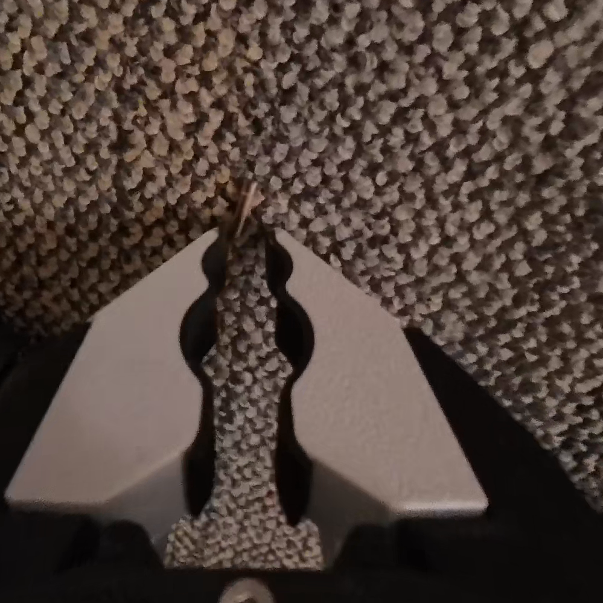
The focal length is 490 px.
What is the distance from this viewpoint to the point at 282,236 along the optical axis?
0.408 feet

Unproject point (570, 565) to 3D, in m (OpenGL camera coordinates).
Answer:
(0.031, -0.031, -0.063)

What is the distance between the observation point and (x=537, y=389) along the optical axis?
17.6cm

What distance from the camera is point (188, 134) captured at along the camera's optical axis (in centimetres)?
13.8

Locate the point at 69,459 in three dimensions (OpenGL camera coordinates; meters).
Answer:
(-0.033, -0.022, -0.067)

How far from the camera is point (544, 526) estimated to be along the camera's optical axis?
2.63 inches

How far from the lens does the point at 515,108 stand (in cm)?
12.8

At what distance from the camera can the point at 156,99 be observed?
0.438 ft

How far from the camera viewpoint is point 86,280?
169 mm

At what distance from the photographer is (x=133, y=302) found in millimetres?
97

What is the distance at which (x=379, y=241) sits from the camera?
0.498 ft
